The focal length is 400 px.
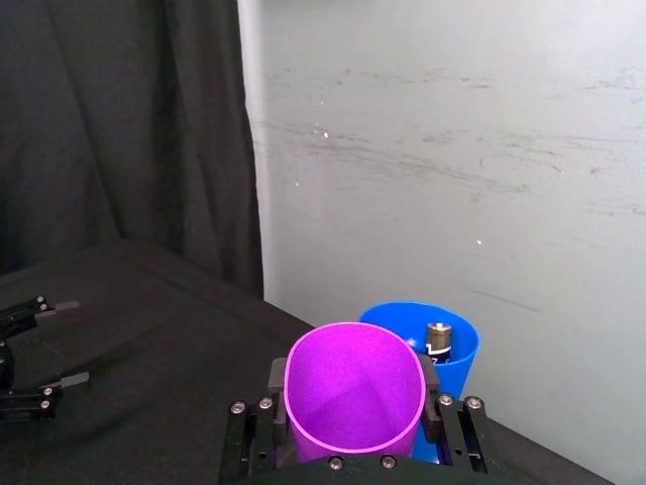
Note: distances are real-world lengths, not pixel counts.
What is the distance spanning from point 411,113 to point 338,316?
1.629 ft

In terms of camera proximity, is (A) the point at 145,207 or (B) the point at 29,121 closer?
(B) the point at 29,121

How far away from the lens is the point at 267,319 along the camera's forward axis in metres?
0.537

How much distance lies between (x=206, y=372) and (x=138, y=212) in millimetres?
479

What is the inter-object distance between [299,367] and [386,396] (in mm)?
39

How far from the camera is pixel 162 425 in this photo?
0.380 m

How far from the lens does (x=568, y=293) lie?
579 mm

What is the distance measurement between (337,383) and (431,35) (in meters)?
0.574

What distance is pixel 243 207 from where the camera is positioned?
90.6 cm

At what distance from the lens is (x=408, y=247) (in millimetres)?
740

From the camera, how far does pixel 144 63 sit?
71.1cm

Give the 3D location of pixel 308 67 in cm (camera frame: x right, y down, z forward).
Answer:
(-2.6, -33.4, 75.2)

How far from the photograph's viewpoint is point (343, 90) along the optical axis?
0.718 metres

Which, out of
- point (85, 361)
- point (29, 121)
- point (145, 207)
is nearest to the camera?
point (85, 361)

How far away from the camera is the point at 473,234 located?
25.46 inches

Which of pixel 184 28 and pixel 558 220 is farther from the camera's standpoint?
pixel 184 28

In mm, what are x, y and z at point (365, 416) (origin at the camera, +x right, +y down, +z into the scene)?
(19, 76, 173)
